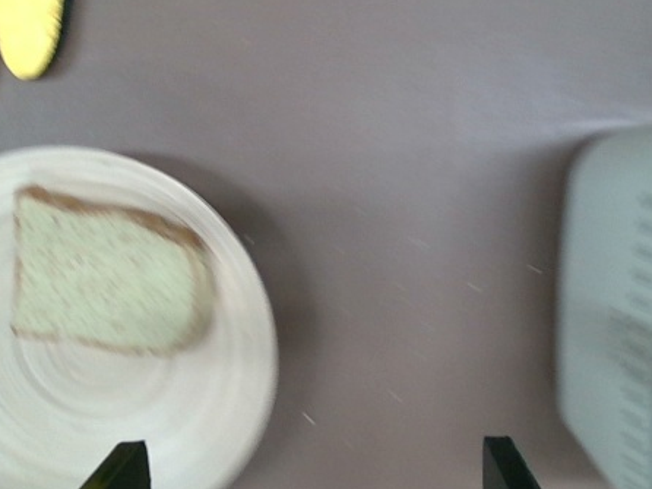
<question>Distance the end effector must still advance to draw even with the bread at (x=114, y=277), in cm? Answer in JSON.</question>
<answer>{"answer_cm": 26.6}</answer>
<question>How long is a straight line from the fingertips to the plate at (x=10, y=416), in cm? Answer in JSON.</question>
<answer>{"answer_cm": 40.0}</answer>
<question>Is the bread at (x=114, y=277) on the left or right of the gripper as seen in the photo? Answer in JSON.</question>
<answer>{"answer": "left"}</answer>
